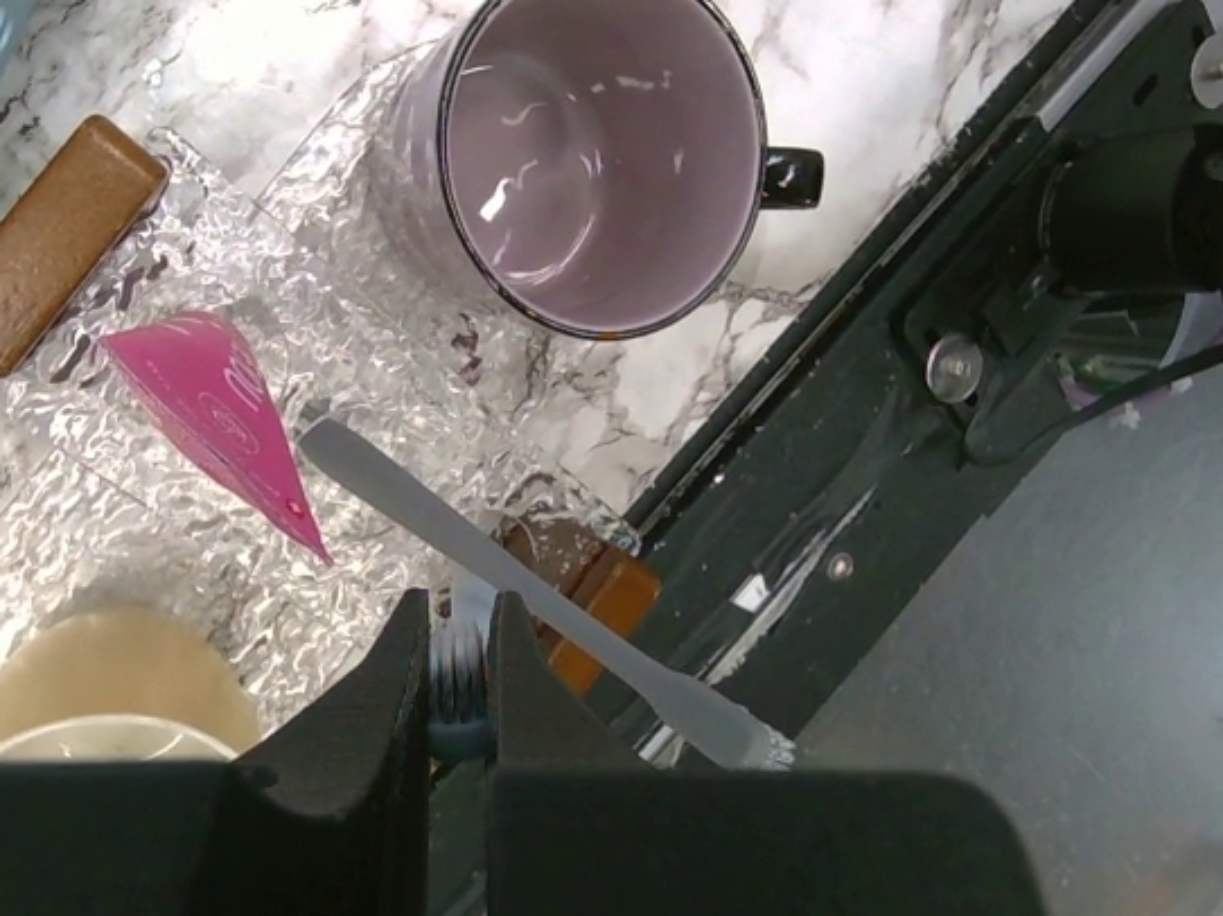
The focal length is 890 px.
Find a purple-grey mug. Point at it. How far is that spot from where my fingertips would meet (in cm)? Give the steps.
Where the fingertips would meet: pixel (468, 612), depth ~ 14.9 cm
Purple-grey mug: pixel (578, 163), depth ~ 29.2 cm
Forward = object depth - fingertip depth = 29.2 - 14.9 = 14.3 cm
Right of the fingertips ~ 3.0 cm
Down from the fingertips ~ -13.0 cm
Straight-line distance = sqrt(forward**2 + right**2 + down**2) = sqrt(14.3**2 + 3.0**2 + (-13.0)**2) = 19.6 cm
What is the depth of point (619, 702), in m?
0.364
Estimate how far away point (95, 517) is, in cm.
27.6
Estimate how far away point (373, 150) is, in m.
0.279
